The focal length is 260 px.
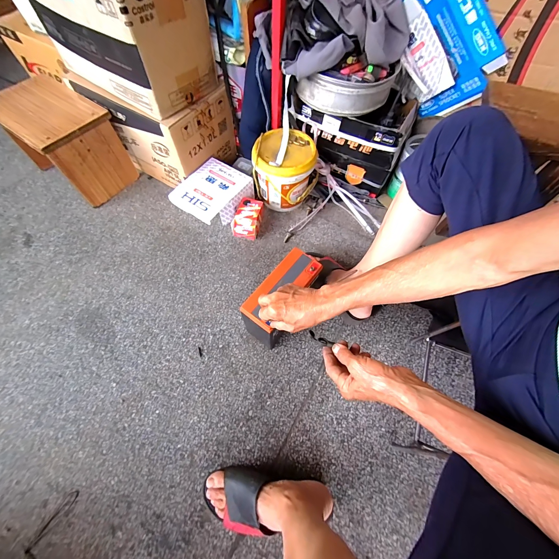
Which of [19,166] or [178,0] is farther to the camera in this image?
[19,166]

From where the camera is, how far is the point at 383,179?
78.4 centimetres

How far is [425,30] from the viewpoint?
592 mm

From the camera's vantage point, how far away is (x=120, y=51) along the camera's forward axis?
0.538m

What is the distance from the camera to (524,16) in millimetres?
469

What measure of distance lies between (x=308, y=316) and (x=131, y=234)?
2.083ft

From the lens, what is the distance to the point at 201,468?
52.5cm

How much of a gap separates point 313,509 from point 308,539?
9.3 cm

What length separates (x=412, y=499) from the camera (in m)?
0.509

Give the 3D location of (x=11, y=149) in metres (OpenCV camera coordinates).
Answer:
(-0.934, -0.454, 0.918)

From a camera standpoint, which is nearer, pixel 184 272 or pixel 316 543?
pixel 316 543

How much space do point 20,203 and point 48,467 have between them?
765 millimetres

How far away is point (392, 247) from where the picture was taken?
1.647ft

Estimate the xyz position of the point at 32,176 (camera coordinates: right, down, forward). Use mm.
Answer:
(-815, -338, 868)

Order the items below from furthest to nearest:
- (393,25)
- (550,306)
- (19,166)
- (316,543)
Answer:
(19,166), (393,25), (550,306), (316,543)

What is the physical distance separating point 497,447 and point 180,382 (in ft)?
1.835

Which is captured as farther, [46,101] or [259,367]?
[46,101]

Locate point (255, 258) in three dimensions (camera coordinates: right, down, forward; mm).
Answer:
(-67, -59, 753)

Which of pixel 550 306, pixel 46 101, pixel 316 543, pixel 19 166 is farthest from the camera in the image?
pixel 19 166

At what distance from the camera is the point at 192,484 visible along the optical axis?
513mm

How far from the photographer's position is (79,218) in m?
0.796

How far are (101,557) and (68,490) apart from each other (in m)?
0.131

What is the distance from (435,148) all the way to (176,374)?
661mm
